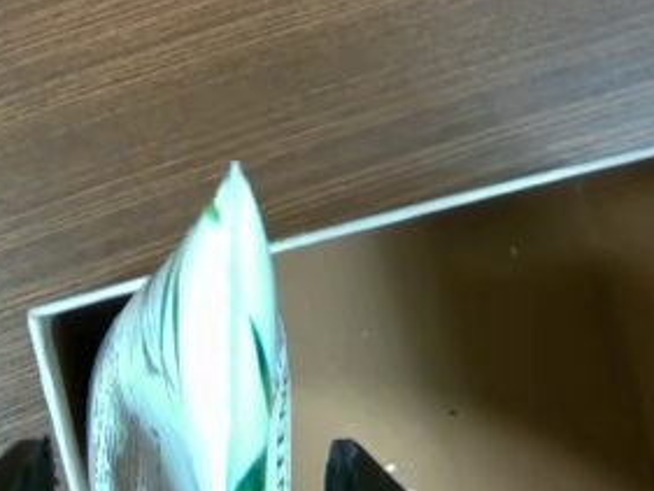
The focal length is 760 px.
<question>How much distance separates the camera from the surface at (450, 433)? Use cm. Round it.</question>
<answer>Around 28 cm.</answer>
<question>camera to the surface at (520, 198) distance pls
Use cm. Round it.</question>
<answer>Somewhere near 28 cm.</answer>
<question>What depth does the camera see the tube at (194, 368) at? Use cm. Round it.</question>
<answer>I'd say 8 cm.</answer>
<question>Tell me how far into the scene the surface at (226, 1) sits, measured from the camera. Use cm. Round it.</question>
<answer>Somewhere near 27 cm.</answer>
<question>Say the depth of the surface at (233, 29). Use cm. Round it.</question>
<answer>The depth is 27 cm.</answer>
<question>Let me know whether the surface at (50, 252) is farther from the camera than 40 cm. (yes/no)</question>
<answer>no</answer>
